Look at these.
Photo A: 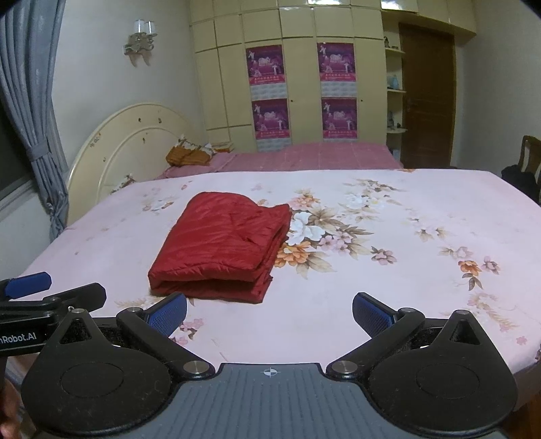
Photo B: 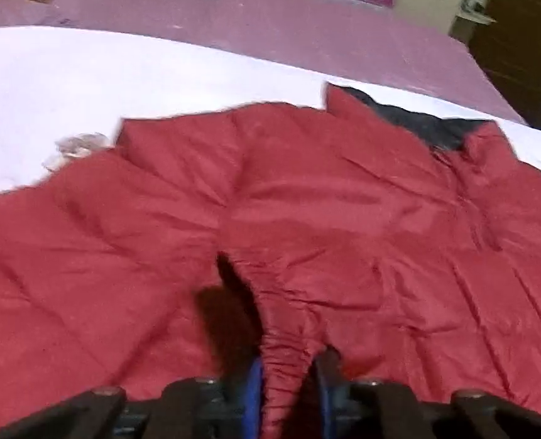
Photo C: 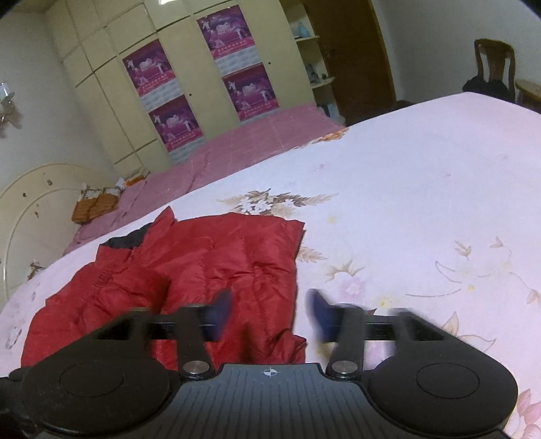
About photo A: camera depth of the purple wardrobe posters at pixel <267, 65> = 2.3 m.
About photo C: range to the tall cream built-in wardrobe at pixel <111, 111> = 1.9 m.
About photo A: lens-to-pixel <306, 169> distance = 1.8 m.
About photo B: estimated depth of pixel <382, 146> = 0.4 m.
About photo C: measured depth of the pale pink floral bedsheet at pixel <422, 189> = 0.3 m.
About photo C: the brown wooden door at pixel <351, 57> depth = 2.2 m.
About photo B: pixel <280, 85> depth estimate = 0.4 m.
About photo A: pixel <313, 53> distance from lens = 2.2 m.
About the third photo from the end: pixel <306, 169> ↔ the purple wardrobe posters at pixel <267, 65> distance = 1.5 m.
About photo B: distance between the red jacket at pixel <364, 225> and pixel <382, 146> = 0.1 m.
